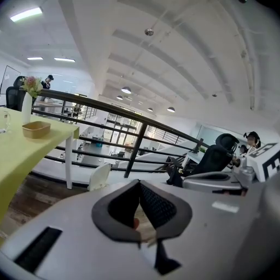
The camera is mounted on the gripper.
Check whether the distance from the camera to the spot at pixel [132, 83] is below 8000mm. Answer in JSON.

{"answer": true}

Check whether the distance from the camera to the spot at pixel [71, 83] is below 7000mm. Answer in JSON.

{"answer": true}

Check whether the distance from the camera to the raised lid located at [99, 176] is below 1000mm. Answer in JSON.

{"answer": true}

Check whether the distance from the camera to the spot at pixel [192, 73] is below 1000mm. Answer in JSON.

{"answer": false}

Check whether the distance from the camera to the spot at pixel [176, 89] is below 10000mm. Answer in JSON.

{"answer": true}

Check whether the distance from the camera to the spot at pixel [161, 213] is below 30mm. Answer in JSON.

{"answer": false}

